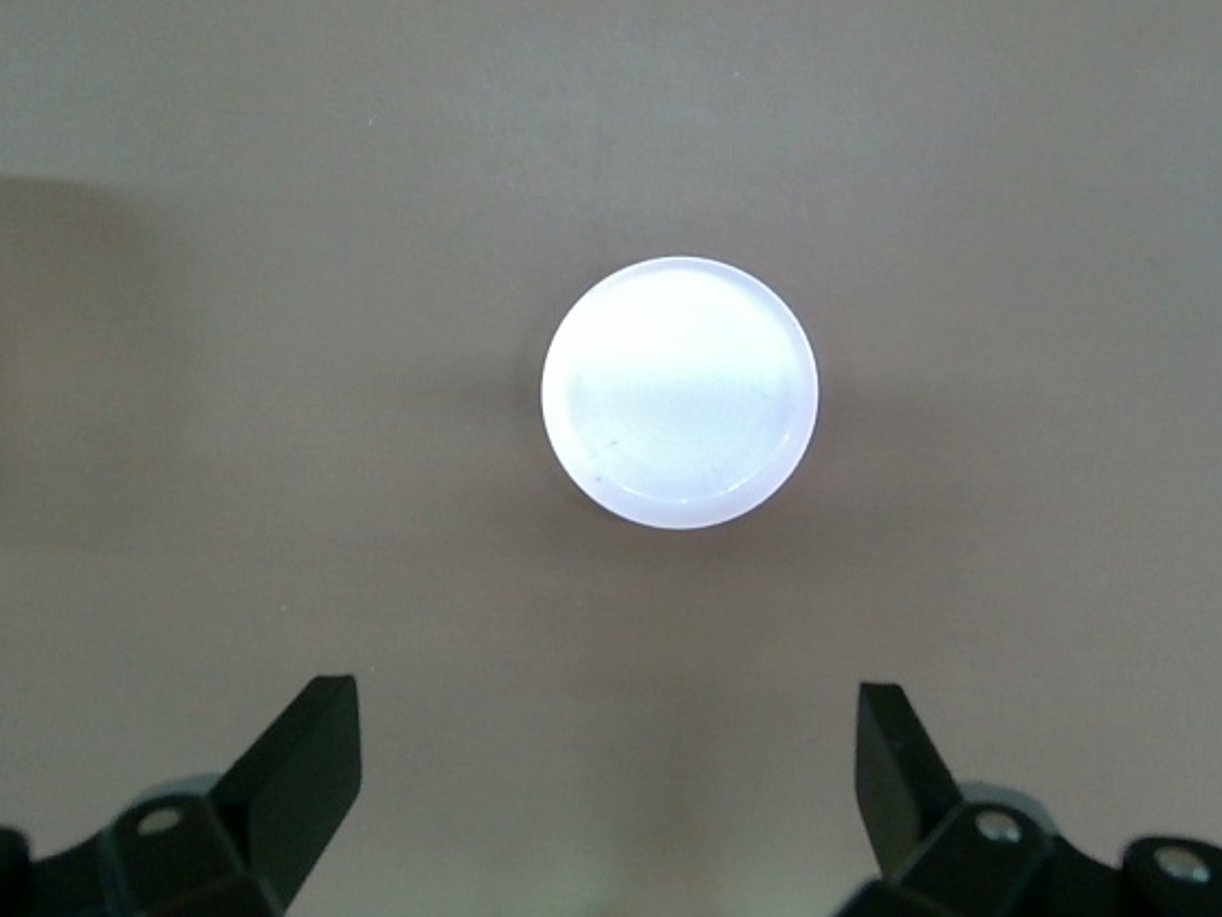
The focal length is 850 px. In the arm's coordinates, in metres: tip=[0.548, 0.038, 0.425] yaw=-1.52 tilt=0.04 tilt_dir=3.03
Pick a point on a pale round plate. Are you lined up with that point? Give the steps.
Pale round plate: pixel (678, 366)
Where the gripper would land: (653, 385)
Error right in the image ≈ 0.017 m
Error up in the image ≈ 0.013 m
Image right, in the arm's axes = (cos(yaw), sin(yaw)) = (cos(-1.52), sin(-1.52)) = (0.051, -0.999)
Image up, in the arm's axes = (-sin(yaw), cos(yaw)) = (0.999, 0.051)
Move = error right × image right + error up × image up = 0.017 × (0.051, -0.999) + 0.013 × (0.999, 0.051) = (0.014, -0.016) m
New position = tip + move = (0.548, 0.038) + (0.014, -0.016) = (0.562, 0.022) m
Length of the move = √(0.014² + (-0.016)²) = 0.021 m
Lined up (within 0.02 m)? 0.021 ≥ 0.02, so no
